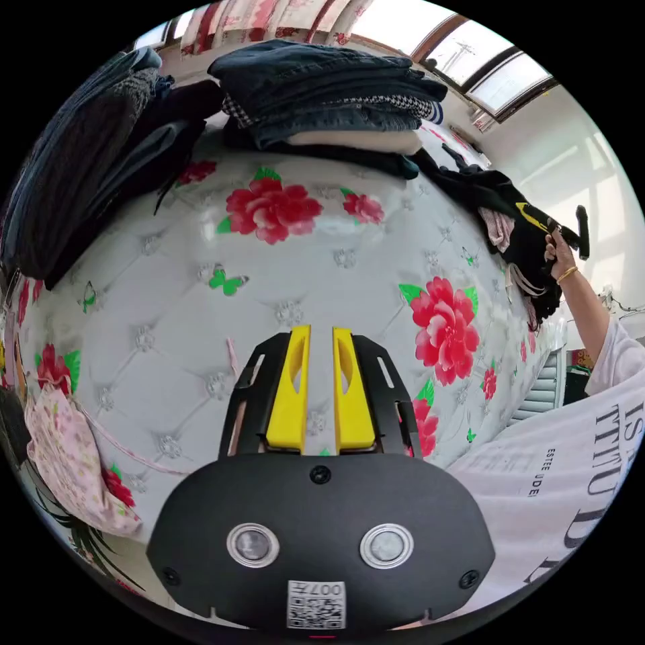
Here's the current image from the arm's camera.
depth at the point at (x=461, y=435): 35.2 centimeters
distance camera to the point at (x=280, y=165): 32.8 centimeters
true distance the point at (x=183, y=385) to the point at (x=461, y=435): 59.0 centimeters
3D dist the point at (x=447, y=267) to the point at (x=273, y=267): 42.4 centimeters
